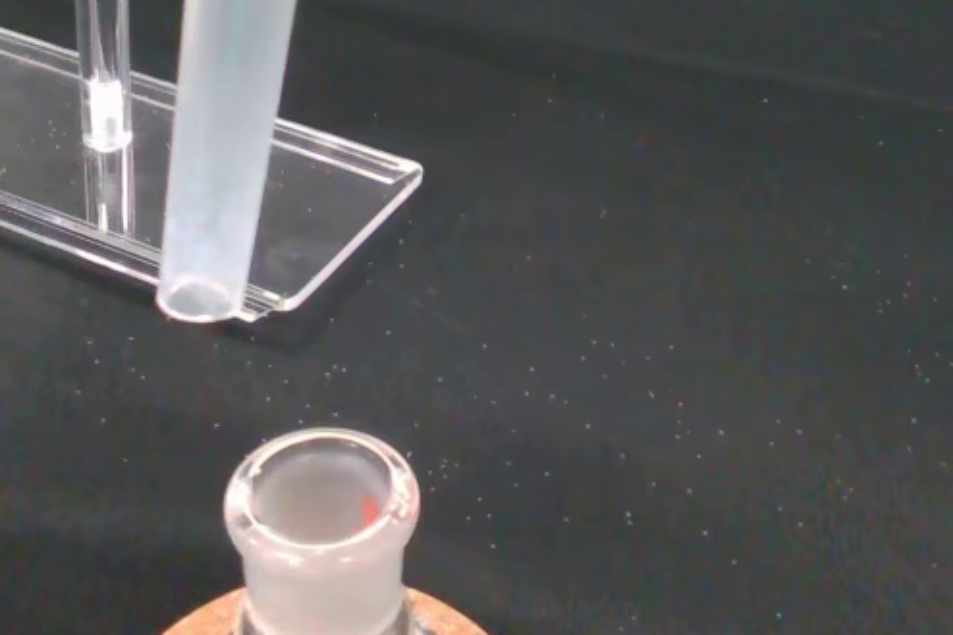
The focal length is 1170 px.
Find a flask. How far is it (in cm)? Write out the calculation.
Location: (321, 516)
Edges: (237, 552), (412, 535)
Apparent size = sqrt((412 - 237)**2 + (552 - 535)**2) = 176 px
Actual size ~ 2.5 cm
Depth = focal length * actual size / apparent size = 1170 * 2.5 / 176 = 16.6 cm
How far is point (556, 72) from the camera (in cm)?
51.3
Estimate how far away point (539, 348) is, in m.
0.346
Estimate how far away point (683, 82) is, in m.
0.515
